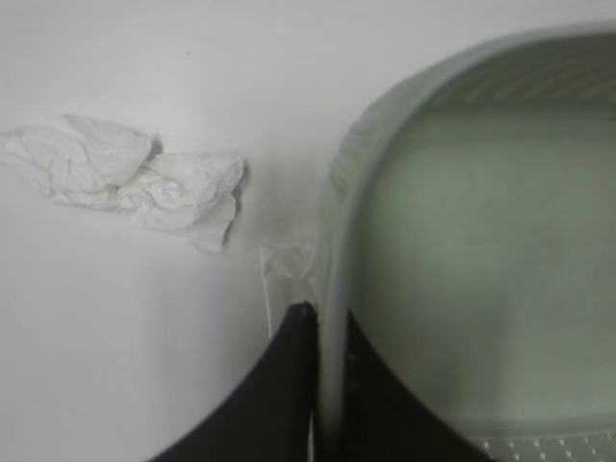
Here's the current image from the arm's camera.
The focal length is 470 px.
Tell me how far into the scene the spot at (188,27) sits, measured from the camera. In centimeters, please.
21.2 centimeters.
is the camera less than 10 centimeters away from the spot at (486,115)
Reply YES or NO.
NO.
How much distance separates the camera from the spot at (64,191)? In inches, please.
7.8 inches.
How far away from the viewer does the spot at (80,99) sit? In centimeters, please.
20.5 centimeters.
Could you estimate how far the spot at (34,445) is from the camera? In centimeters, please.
20.9 centimeters.
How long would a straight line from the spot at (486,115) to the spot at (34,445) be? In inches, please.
9.1 inches.
